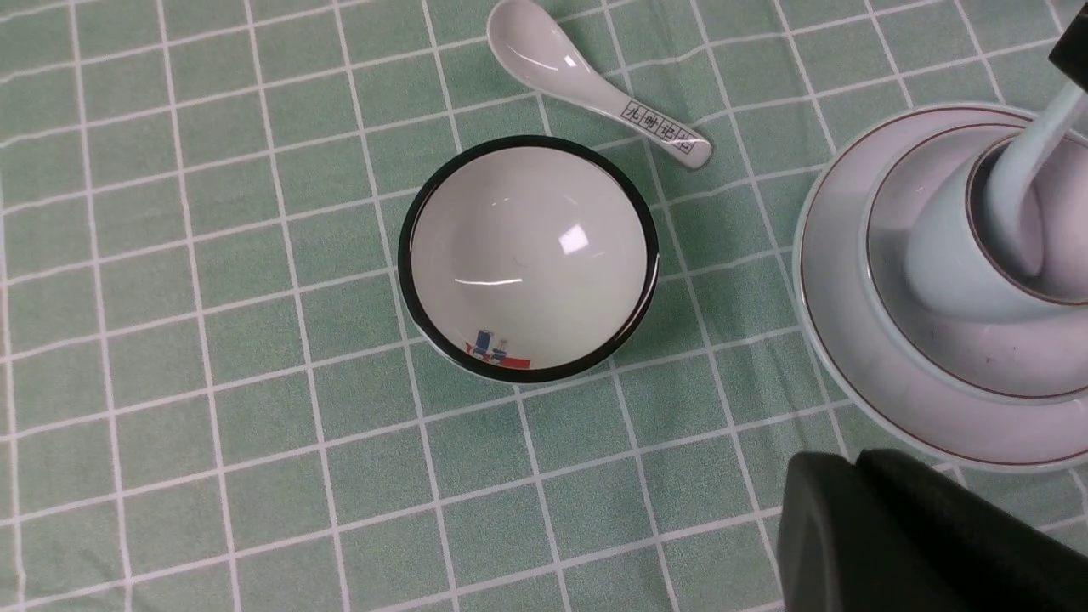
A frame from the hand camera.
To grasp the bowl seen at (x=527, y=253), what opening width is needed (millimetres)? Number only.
113
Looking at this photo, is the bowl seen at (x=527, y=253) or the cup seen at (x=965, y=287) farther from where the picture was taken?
bowl
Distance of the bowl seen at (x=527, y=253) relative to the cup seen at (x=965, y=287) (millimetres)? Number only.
186
